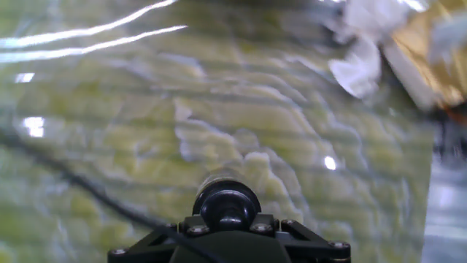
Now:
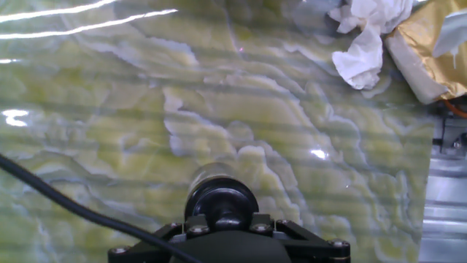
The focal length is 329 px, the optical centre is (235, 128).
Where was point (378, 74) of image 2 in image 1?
[377, 82]
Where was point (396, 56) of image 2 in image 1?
[393, 64]
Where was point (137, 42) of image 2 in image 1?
[149, 57]
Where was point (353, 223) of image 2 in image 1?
[355, 229]
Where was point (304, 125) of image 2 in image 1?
[307, 132]
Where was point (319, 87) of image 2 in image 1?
[320, 95]
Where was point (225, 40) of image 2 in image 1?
[229, 53]
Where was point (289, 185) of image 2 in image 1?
[293, 191]
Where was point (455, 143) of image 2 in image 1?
[455, 150]
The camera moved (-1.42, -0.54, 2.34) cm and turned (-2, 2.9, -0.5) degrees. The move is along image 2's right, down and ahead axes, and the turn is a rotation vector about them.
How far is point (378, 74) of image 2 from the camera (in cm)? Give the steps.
In image 1: (377, 82)
Lens distortion: small
With the camera's turn undone = (377, 82) rotated by (2, -2.9, 0.5) degrees = (359, 72)
Shift in x = 359 - 378 = -19 px
Pixels from centre = 359 - 235 = 124 px
Depth = (focal length × move right - pixels from centre × move ahead) / shift = (329 × (-1.42) - 124 × 2.34) / (-19) = (-467.18 - 290.16) / (-19) = -757.34 / (-19) = 39.9 cm
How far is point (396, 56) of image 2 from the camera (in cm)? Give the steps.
In image 1: (393, 64)
Lens distortion: small
With the camera's turn undone = (393, 64) rotated by (2, -2.9, 0.5) degrees = (375, 55)
Shift in x = 375 - 396 = -21 px
Pixels from centre = 375 - 235 = 140 px
Depth = (focal length × move right - pixels from centre × move ahead) / shift = (329 × (-1.42) - 140 × 2.34) / (-21) = (-467.18 - 327.6) / (-21) = -794.78 / (-21) = 37.8 cm
